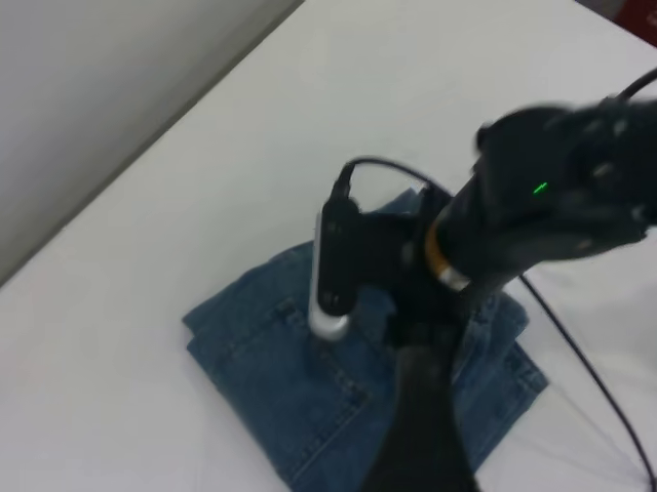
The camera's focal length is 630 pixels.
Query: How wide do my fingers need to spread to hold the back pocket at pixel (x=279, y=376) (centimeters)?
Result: 9.3
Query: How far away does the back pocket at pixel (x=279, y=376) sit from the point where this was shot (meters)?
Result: 0.548
